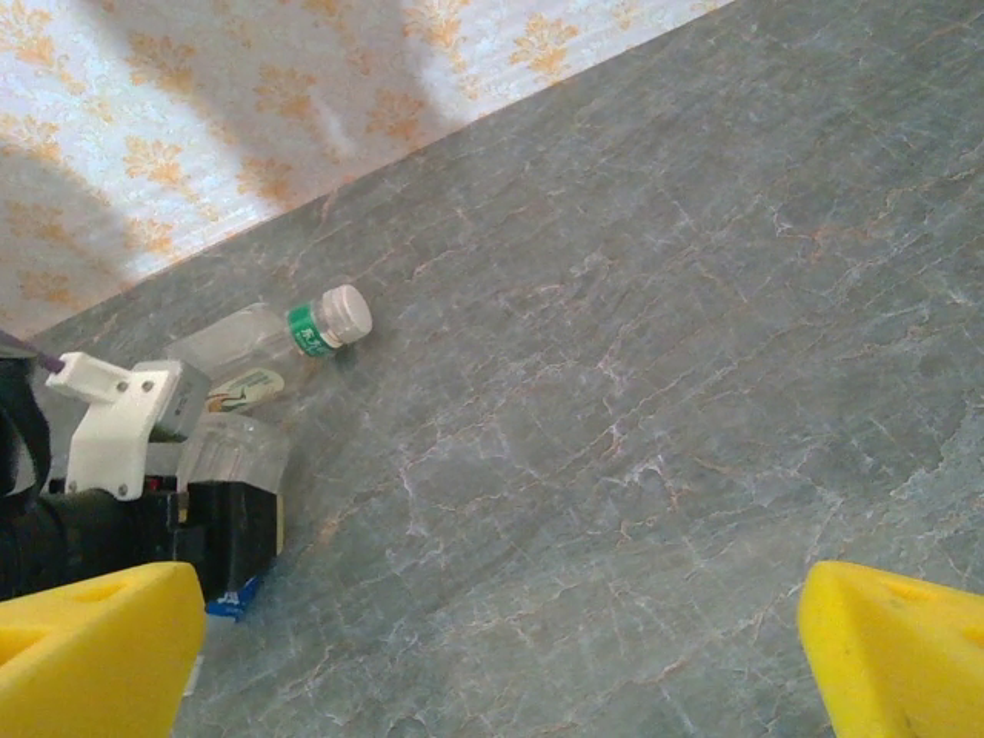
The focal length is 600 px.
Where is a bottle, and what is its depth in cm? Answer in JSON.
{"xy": [251, 352], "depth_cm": 42.7}
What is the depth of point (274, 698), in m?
0.347
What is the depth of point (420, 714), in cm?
31.3
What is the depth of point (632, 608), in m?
0.300
